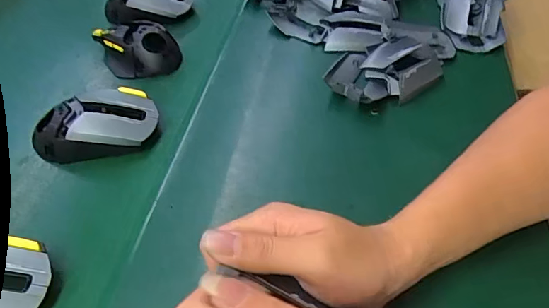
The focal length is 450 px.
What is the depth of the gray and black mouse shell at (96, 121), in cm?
41.7
